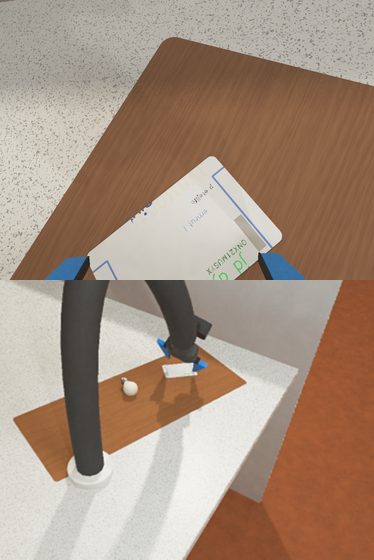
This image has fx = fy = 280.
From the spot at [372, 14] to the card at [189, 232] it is 16.3cm.
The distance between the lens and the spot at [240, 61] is 17.4cm.
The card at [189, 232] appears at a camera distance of 13.9cm.
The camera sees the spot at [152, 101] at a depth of 17.7cm.
